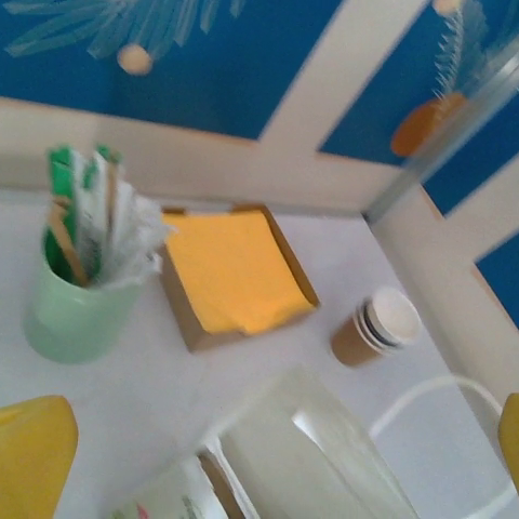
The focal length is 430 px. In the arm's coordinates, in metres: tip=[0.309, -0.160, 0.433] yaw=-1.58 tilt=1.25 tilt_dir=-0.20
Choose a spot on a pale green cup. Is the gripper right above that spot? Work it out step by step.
Pale green cup: pixel (74, 314)
Spot straight below the gripper: below the image
Offset right in the image: about -0.057 m
Offset up in the image: about 0.196 m
Image right, in the arm's axes = (cos(yaw), sin(yaw)) = (cos(-1.58), sin(-1.58)) = (-0.009, -1.000)
Image up, in the arm's axes = (-sin(yaw), cos(yaw)) = (1.000, -0.009)
Move = offset right * image right + offset up * image up = -0.057 * (-0.009, -1.000) + 0.196 * (1.000, -0.009) = (0.197, 0.055) m
New position = tip + move = (0.309, -0.160) + (0.197, 0.055) = (0.506, -0.105) m
Length of the move = sqrt(0.197^2 + 0.055^2) = 0.205 m
Lined up (within 0.02 m)? 0.205 >= 0.02, so no
